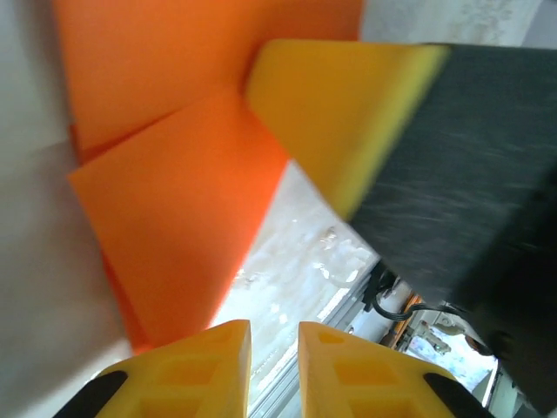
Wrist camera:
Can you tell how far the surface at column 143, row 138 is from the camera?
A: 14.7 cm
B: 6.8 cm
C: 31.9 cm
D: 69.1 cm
B
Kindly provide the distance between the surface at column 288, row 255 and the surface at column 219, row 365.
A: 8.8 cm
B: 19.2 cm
A
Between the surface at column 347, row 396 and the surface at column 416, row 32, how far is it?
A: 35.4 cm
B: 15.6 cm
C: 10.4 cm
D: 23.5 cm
B
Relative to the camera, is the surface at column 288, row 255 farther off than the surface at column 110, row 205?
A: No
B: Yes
B
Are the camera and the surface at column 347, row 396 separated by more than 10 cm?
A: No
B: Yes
A
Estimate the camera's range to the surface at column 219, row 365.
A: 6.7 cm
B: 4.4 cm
A
